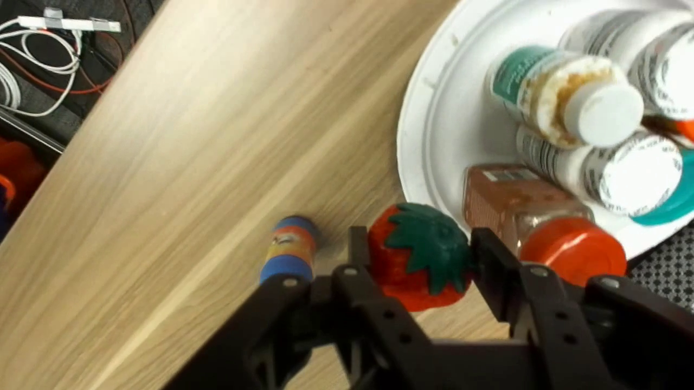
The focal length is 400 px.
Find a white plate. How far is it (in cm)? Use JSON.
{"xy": [456, 133], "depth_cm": 26.1}
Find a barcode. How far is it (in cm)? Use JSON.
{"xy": [521, 174], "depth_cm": 24.2}
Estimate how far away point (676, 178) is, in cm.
18.9
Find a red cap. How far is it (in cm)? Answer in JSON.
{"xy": [567, 244], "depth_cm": 17.8}
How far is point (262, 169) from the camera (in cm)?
27.6
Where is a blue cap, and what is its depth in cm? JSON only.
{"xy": [678, 206], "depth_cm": 23.1}
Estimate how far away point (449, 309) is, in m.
0.331
